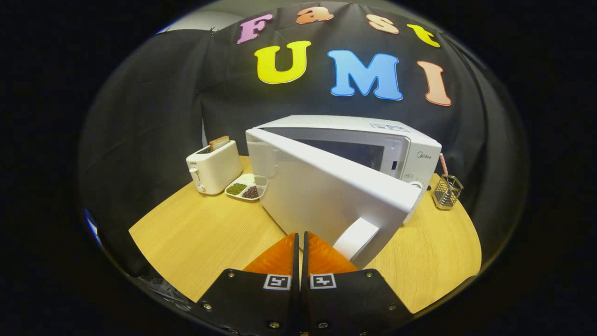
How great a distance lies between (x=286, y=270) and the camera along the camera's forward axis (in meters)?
0.078

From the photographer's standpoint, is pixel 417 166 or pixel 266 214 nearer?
pixel 417 166

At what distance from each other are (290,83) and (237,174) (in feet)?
1.851

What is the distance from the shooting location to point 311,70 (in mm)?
602

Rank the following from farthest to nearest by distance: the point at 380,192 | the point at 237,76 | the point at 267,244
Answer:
the point at 237,76, the point at 267,244, the point at 380,192

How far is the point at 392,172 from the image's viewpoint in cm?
27.3

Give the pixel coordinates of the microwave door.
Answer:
(322, 191)

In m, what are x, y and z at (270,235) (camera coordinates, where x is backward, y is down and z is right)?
(-0.316, 0.176, -0.066)

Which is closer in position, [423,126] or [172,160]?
[423,126]

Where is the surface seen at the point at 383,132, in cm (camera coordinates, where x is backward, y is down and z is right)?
(-24.3, -7.5, 15.4)

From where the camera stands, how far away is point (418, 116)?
51.0cm

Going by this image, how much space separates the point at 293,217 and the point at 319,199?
94 mm

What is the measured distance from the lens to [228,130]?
2.847ft

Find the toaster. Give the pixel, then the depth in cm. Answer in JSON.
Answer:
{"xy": [214, 168], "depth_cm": 48.6}

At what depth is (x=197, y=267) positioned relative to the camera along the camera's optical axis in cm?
21.4

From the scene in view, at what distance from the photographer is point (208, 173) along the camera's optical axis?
1.521 ft

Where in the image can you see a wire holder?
[447,191]

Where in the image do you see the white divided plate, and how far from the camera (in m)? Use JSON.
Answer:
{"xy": [246, 187], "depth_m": 0.541}

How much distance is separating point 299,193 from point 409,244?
291 mm

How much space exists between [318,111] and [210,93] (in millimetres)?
719

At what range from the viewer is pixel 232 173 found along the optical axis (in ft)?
1.967
